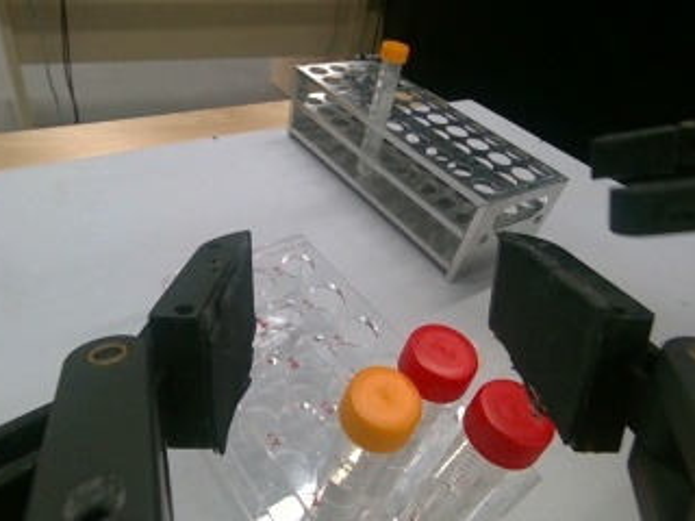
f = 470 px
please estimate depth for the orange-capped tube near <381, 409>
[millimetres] 121 millimetres.
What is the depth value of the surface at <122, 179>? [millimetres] 376 millimetres.
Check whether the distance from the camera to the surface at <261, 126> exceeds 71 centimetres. No.
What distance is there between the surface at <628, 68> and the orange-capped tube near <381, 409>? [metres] 1.18 metres.
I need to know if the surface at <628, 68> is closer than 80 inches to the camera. Yes.
